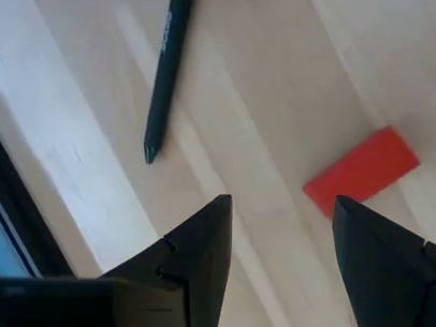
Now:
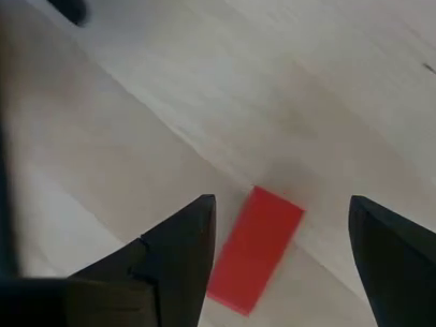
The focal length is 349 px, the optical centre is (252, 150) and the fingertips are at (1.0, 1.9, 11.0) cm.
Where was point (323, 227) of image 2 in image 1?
[427, 182]
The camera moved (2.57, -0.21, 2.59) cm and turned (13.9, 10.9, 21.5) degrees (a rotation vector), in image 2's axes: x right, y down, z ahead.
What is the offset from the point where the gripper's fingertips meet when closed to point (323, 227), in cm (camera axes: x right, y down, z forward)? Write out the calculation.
Match in image 1: (427, 182)
Lens distortion: small
Corrected for the turn = (427, 182) rotated by (-13.9, -10.9, -21.5) degrees = (370, 210)
Parallax in x = 370 - 323 = 47 px
Pixels from centre = 370 - 252 = 118 px
Depth = (focal length * move right - pixels from centre * move ahead) / parallax = (349 * 2.57 - 118 * 2.59) / 47 = (896.93 - 305.62) / 47 = 591.31 / 47 = 12.6 cm
Right of the camera = (x - centre x) * depth / focal length = (323 - 252) * 12.6 / 349 = 2.6 cm
Down from the camera = (y - centre y) * depth / focal length = (227 - 150) * 12.6 / 349 = 2.8 cm
From the fingertips = (right, down, depth) - fingertips = (2.6, 2.8, 12.6) - (1.0, 1.9, 11.0) = (1.6, 0.9, 1.6) cm
Between the fingers? maybe
